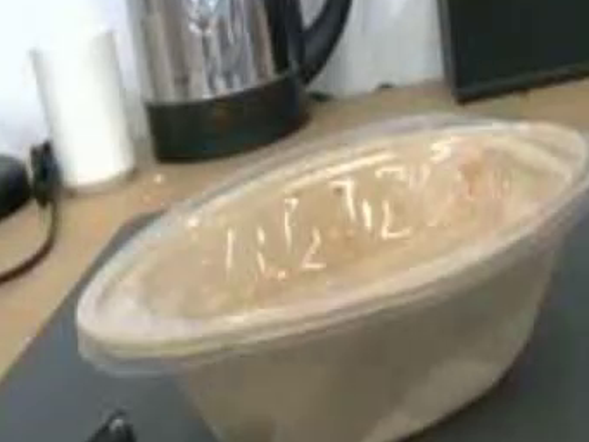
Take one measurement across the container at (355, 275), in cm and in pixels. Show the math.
Physical size ~ 12.7 cm
Endpoints: (296, 152), (427, 425)
Size in pixels = sqrt((427 - 296)**2 + (425 - 152)**2) = 303 px
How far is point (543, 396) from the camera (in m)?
0.336
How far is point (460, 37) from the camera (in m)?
0.744
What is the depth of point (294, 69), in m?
0.777
